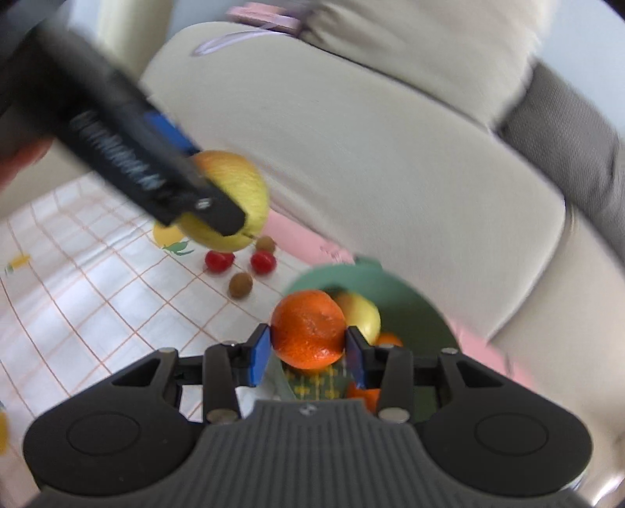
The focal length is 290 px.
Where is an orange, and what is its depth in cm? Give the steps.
Location: (307, 321)
Edge pixels: (308, 290), (308, 369)
Size in the image = 369 − 290 = 79 px
True size ≈ 3.9 cm
Depth = focal length × true size / size in the image = 290 × 3.9 / 79 = 14.3 cm
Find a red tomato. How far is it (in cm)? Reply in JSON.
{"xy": [218, 262], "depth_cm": 31.8}
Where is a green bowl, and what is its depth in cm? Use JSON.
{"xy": [406, 314], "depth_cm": 30.8}
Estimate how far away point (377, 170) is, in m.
0.43
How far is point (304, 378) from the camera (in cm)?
27.3
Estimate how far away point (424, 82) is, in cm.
40.2
